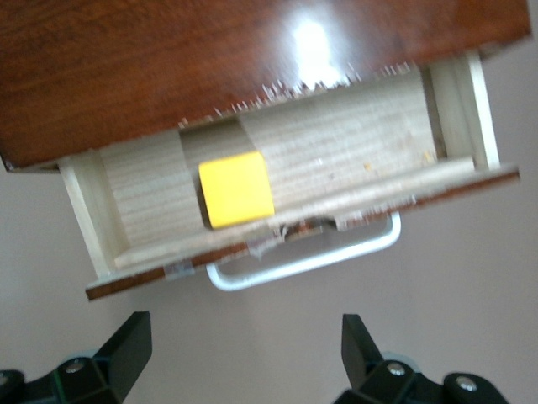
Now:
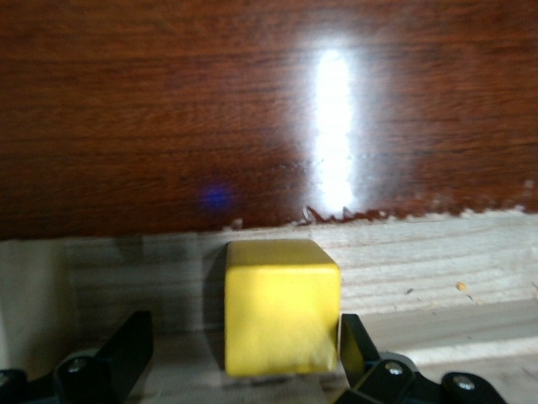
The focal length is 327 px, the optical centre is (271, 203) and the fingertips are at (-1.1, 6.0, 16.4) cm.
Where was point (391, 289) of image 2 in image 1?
[319, 177]
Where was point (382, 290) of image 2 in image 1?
[313, 179]
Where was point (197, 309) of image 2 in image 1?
[196, 211]
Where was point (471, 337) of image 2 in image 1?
[366, 187]
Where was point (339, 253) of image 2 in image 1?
[278, 160]
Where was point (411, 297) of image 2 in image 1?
[335, 180]
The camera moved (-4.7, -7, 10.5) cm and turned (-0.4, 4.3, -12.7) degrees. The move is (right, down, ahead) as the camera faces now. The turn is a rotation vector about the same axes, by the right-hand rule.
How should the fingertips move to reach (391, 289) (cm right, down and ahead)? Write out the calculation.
Same point in image 1: (319, 177)
Lens distortion: small
With the camera's turn undone = (319, 177) rotated by (0.4, -4.3, 12.7) degrees = (299, 183)
Shift in y = 183 − 289 = -106 px
Pixels from centre = 183 − 203 = -20 px
Depth = (focal length × move down − pixels from centre × move ahead) / shift = (327 × (-7) − (-20) × 10.5) / (-106) = (-2289 − (-210)) / (-106) = -2079 / (-106) = 19.6 cm
Right of the camera = (x − centre x) × depth / focal length = (391 − 271) × 19.6 / 327 = 7.2 cm
Down from the camera = (y − centre y) × depth / focal length = (289 − 203) × 19.6 / 327 = 5.2 cm
From the fingertips = (right, down, depth) − fingertips = (7.2, 5.2, 19.6) − (-1.1, 6.0, 16.4) = (8.3, -0.8, 3.2) cm
Would closing now pinch that exact spot? no
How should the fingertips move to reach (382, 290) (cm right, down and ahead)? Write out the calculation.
Same point in image 1: (313, 179)
Lens distortion: small
With the camera's turn undone = (313, 179) rotated by (0.4, -4.3, 12.7) degrees = (293, 184)
Shift in y = 184 − 290 = -106 px
Pixels from centre = 184 − 203 = -19 px
Depth = (focal length × move down − pixels from centre × move ahead) / shift = (327 × (-7) − (-19) × 10.5) / (-106) = (-2289 − (-199.5)) / (-106) = -2089.5 / (-106) = 19.7 cm
Right of the camera = (x − centre x) × depth / focal length = (382 − 271) × 19.7 / 327 = 6.7 cm
Down from the camera = (y − centre y) × depth / focal length = (290 − 203) × 19.7 / 327 = 5.2 cm
From the fingertips = (right, down, depth) − fingertips = (6.7, 5.2, 19.7) − (-1.1, 6.0, 16.4) = (7.8, -0.8, 3.3) cm
Would closing now pinch that exact spot? no
